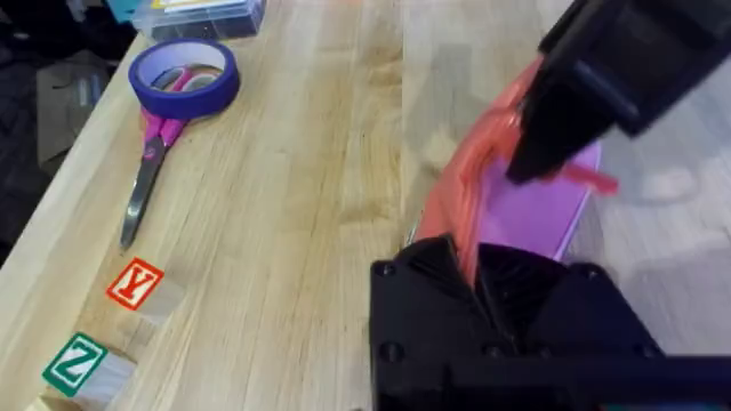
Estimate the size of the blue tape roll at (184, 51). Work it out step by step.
Actual span: about 9.2 cm
Opposite edges: (134, 90), (235, 67)
Apparent span = sqrt((235 - 134)^2 + (90 - 67)^2) = 104 px
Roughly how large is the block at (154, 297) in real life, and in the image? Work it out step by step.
Actual span: about 4.1 cm
Opposite edges: (121, 273), (172, 311)
Apparent span = sqrt((172 - 121)^2 + (311 - 273)^2) = 64 px
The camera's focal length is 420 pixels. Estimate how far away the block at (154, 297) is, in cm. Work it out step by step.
Depth = focal length * actual span / apparent span = 420 * 4.1 / 64 = 26.9 cm
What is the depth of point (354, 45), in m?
0.431
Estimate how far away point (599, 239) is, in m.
0.280
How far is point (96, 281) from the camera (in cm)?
31.4
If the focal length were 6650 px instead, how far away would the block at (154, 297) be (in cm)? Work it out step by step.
Depth = focal length * actual span / apparent span = 6650 * 4.1 / 64 = 426.0 cm
